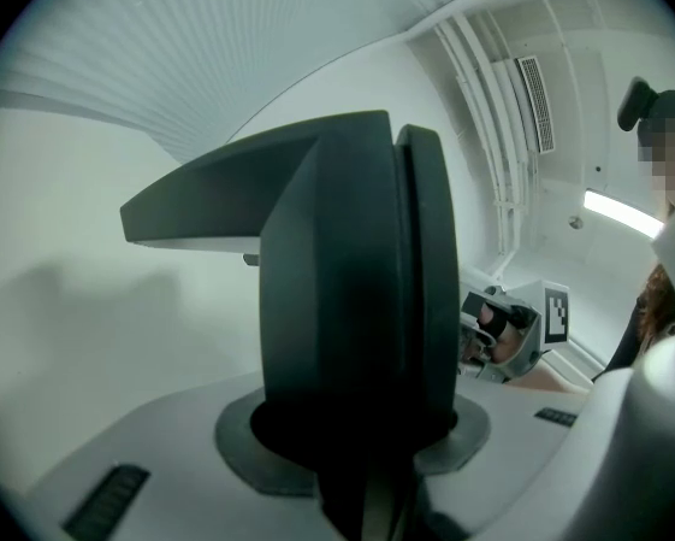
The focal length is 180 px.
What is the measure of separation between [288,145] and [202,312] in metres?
0.591

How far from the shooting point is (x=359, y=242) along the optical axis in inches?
2.39

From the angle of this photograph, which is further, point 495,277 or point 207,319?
point 495,277

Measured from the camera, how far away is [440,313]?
57mm

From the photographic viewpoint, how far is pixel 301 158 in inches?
2.56

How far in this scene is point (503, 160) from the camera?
51.68 inches

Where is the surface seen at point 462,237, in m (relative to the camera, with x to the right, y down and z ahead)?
(1.639, -0.442, 2.071)

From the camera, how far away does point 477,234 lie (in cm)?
219.4

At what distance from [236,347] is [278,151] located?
685mm

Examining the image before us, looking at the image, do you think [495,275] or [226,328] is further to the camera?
[495,275]

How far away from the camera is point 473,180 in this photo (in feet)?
5.819

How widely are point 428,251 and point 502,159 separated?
2.397 meters

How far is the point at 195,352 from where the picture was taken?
0.508 m

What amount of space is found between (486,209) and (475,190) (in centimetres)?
47.6

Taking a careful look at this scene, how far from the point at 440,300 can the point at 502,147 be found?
2.383 m

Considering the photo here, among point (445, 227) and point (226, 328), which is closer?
point (445, 227)

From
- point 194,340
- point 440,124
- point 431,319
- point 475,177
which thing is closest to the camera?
point 431,319

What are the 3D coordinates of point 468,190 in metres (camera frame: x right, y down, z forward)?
(1.584, -0.993, 1.814)

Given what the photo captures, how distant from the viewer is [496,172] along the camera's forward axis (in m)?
1.464

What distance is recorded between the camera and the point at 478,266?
2460 millimetres

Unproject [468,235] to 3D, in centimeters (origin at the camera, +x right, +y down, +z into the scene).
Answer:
(177.8, -49.2, 211.2)

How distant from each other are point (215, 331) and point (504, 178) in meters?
2.723

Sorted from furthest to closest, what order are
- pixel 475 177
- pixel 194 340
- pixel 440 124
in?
pixel 475 177, pixel 440 124, pixel 194 340
